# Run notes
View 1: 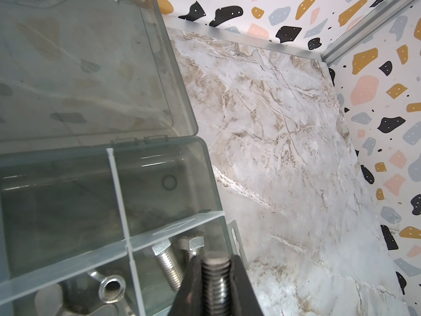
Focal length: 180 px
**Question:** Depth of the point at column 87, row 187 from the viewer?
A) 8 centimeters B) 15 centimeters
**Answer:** B

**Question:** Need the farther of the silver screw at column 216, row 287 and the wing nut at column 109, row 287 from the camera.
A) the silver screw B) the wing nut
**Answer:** B

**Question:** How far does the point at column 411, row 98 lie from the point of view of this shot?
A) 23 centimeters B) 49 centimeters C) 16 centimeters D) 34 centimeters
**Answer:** D

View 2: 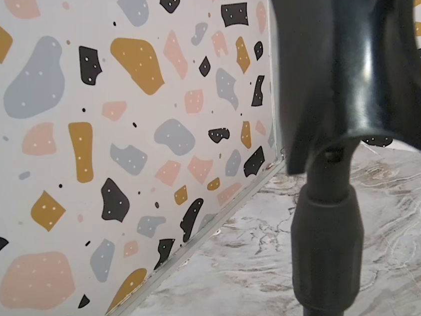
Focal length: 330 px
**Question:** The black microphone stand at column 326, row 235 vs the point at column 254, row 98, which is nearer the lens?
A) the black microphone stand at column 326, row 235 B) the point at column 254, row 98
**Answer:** A

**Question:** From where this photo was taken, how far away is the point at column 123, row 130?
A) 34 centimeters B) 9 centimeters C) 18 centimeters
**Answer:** A

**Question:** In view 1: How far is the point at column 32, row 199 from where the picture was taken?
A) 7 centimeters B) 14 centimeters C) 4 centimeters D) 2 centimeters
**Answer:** B

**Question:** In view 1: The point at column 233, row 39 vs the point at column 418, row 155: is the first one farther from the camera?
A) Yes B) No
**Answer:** B

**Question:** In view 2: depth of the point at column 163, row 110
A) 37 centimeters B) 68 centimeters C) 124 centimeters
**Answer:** A

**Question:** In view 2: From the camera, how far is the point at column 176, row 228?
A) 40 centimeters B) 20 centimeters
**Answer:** A

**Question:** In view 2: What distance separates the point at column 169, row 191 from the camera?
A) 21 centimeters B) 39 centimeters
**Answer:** B

